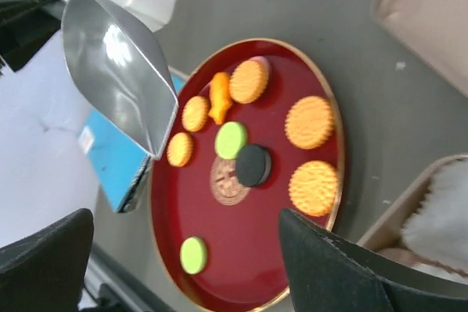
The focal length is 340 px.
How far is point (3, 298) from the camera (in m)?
0.076
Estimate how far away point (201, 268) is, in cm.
40.0
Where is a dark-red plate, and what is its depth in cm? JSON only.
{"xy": [198, 201], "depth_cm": 43.4}
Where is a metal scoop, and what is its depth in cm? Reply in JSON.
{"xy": [123, 93], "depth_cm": 25.8}
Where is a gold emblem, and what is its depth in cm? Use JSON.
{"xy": [226, 189], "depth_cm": 39.2}
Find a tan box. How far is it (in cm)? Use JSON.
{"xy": [383, 235], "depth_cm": 22.1}
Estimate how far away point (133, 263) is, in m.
0.558
